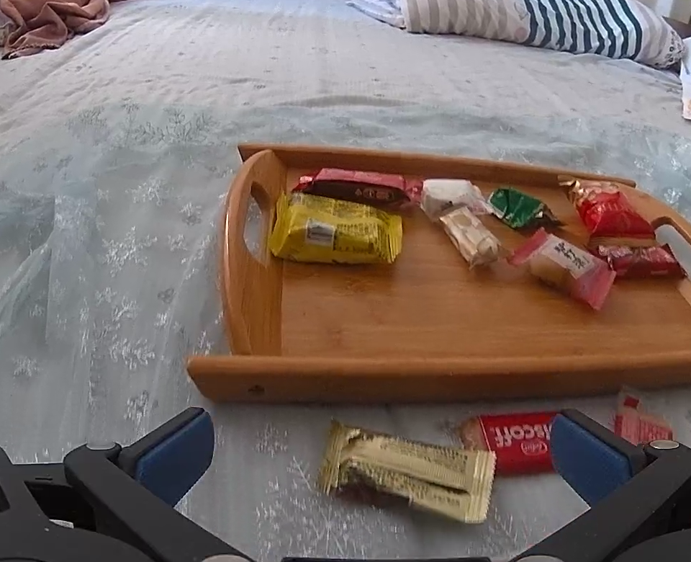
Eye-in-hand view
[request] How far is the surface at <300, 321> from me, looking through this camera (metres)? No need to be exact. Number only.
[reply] 0.30
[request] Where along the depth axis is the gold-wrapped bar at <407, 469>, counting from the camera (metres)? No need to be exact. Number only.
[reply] 0.22
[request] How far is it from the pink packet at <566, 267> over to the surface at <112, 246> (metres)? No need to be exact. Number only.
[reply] 0.30
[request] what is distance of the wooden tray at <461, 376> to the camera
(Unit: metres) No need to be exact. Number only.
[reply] 0.25
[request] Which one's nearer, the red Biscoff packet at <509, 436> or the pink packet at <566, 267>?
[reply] red Biscoff packet
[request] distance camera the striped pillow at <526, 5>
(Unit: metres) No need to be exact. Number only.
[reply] 1.14
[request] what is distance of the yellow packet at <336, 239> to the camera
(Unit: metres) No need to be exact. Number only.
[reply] 0.33
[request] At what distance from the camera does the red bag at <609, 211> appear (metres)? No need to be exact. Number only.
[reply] 0.38
